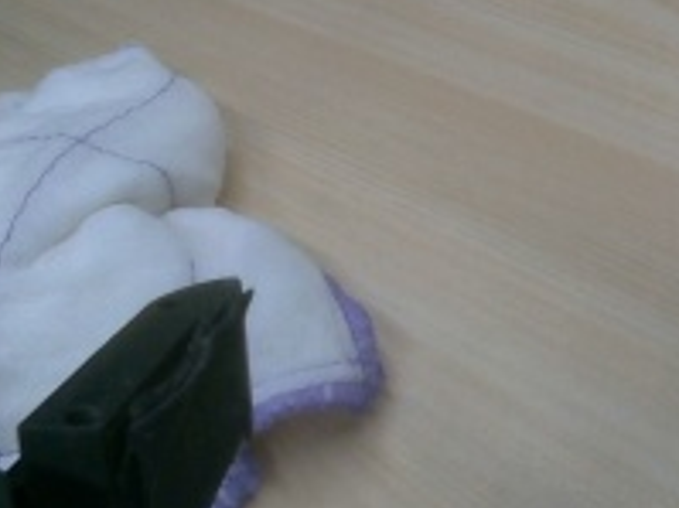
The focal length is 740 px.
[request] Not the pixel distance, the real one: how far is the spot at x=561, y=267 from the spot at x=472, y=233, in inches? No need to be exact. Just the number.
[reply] 1
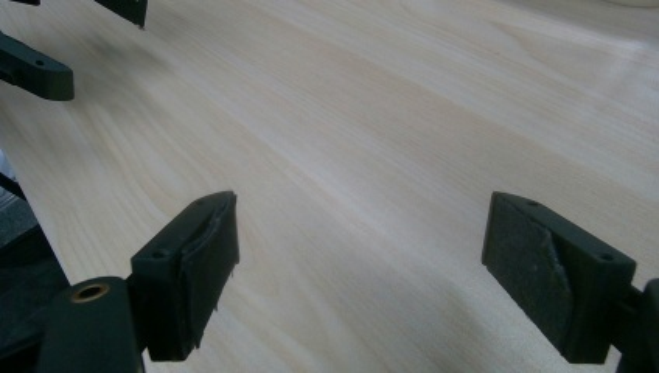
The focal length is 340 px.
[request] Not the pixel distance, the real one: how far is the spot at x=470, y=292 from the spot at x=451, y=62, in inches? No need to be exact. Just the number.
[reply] 5
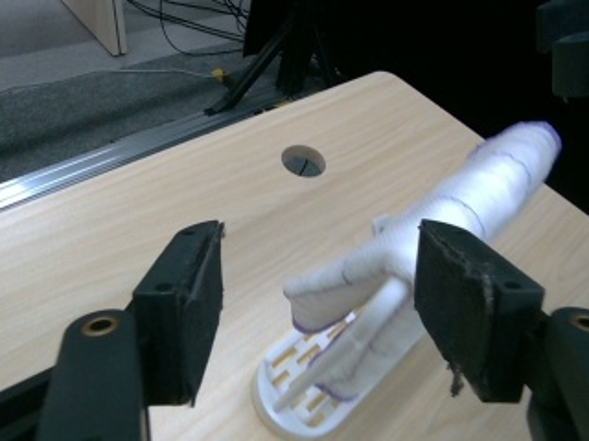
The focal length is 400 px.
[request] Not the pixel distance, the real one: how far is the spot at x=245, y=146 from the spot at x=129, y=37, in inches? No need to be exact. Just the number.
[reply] 57
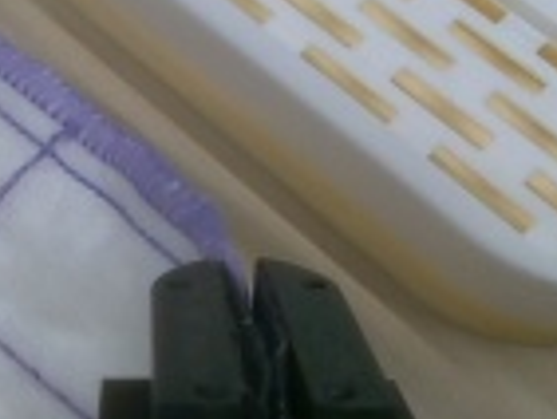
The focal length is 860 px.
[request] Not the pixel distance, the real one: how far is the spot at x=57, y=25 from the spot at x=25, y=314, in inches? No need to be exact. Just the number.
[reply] 3
